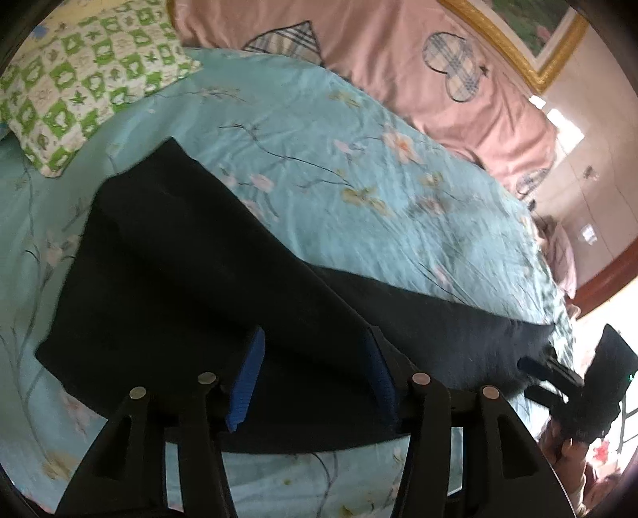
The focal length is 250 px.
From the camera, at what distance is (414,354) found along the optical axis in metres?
0.198

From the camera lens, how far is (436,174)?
441 millimetres

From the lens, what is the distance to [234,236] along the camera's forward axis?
0.171m

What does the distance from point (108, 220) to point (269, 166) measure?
0.616ft

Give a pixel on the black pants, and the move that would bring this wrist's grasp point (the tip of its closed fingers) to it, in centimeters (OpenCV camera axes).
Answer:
[191,279], offset (-8.4, -2.7, 2.4)

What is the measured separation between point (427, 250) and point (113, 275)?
358 mm

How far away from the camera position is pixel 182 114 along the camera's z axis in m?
0.258

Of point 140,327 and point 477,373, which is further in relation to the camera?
point 477,373

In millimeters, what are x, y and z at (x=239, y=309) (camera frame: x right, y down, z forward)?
(-50, 28, 158)

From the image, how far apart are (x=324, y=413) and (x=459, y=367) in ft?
0.513

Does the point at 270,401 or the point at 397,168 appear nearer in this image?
the point at 270,401

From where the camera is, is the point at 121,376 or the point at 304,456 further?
the point at 304,456

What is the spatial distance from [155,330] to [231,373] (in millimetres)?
93

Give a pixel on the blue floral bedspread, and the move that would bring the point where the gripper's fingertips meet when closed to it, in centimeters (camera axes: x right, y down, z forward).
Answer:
(359, 159), offset (7.1, -20.3, 22.4)

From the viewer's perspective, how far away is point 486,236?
15.75 inches

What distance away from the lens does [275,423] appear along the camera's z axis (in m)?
0.140

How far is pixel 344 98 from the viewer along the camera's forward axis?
0.408m

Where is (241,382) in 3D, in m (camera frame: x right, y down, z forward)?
(-0.026, 0.041, 0.079)

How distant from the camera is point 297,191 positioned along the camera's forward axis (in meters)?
0.269
